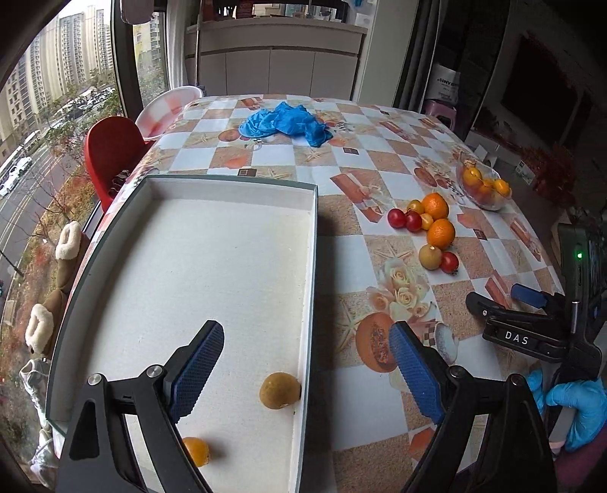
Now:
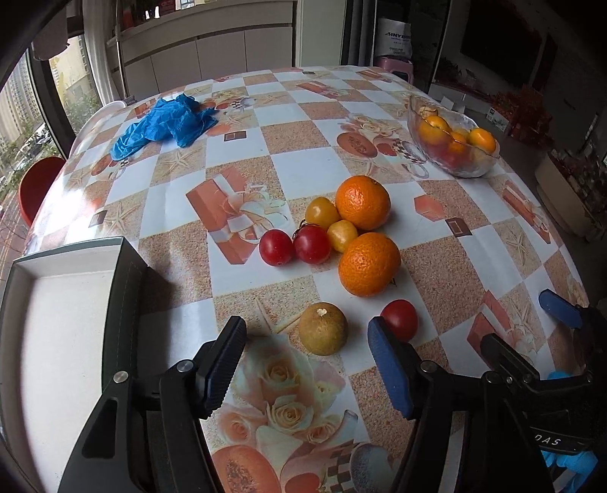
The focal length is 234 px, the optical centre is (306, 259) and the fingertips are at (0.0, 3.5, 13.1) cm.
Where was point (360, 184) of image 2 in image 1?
[437, 197]
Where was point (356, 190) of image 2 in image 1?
[435, 199]
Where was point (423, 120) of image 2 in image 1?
[466, 169]
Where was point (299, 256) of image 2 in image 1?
[406, 225]
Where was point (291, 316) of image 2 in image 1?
[403, 252]
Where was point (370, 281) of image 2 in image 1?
[444, 241]
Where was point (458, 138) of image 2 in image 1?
[486, 184]
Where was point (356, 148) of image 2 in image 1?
[425, 179]
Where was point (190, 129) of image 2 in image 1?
[318, 135]
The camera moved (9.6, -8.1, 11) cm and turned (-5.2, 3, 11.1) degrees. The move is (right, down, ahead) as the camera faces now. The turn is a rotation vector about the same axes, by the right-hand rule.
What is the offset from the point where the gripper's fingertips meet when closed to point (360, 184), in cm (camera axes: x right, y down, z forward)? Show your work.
Match in image 1: (437, 197)
Lens distortion: too large to triangulate
Depth ≈ 14.3 cm
Right of the camera ≈ 3.5 cm
Down from the camera ≈ -4.8 cm
Offset = (right, down, depth) - fingertips = (3.5, -4.8, 14.3) - (0.0, 3.5, 13.1) = (3.5, -8.3, 1.2) cm
Is that point where the fingertips would close? no
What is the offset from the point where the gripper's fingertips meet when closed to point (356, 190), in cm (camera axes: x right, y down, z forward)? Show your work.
Match in image 1: (435, 199)
Lens distortion: too large to triangulate
Depth ≈ 14.2 cm
Right of the camera ≈ 3.2 cm
Down from the camera ≈ -4.3 cm
Offset = (right, down, depth) - fingertips = (3.2, -4.3, 14.2) - (0.0, 3.5, 13.1) = (3.2, -7.8, 1.1) cm
Is that point where the fingertips would close? no
